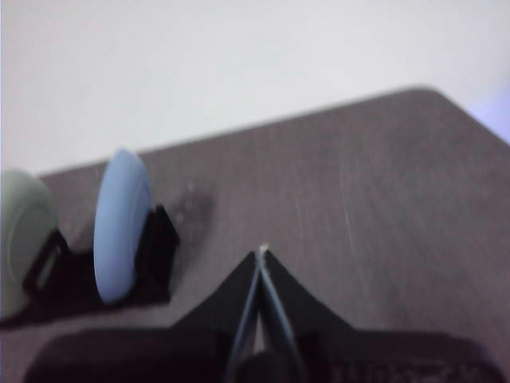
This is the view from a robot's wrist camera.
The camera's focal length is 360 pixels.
[request] How far is it, along the gripper's heading, from the fingertips to the blue plate at [124, 203]? Use a full sentence.
[reply] The along-axis distance from the fingertips to the blue plate at [124, 203] works out to 23.9 cm.
[request] If I wanted my jaws lined up with the blue plate at [124, 203], how far would I slide sideways? Use a full sentence.
[reply] The horizontal offset in the image from the tool tip to the blue plate at [124, 203] is 14.5 cm to the left.
